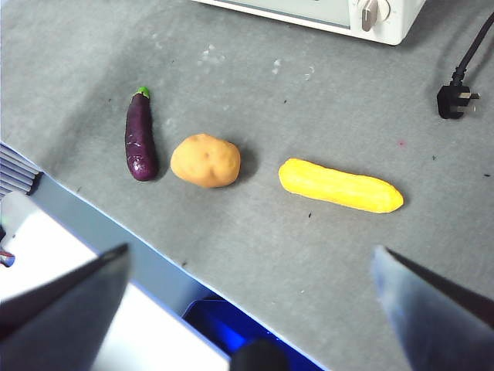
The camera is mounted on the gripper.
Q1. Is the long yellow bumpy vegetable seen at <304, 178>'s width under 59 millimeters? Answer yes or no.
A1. yes

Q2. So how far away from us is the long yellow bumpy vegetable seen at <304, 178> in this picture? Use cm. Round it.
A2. about 38 centimeters

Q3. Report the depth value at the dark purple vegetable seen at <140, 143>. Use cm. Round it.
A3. about 47 centimeters

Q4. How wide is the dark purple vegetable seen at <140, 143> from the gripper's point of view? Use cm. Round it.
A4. about 3 centimeters

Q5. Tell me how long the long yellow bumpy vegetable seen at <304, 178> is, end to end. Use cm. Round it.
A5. about 13 centimeters

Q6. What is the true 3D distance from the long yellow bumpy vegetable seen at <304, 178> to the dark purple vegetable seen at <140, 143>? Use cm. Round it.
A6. about 23 centimeters

